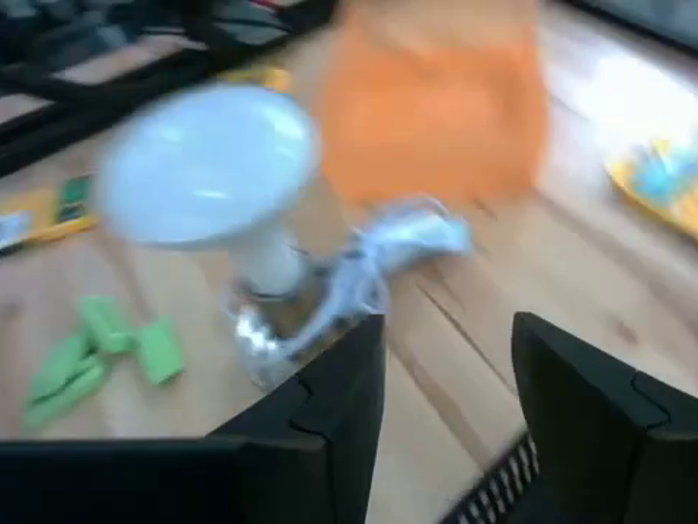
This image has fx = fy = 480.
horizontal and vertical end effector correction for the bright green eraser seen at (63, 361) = 25.0 cm to the left, 12.5 cm down
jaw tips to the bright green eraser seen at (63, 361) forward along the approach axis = 17.9 cm
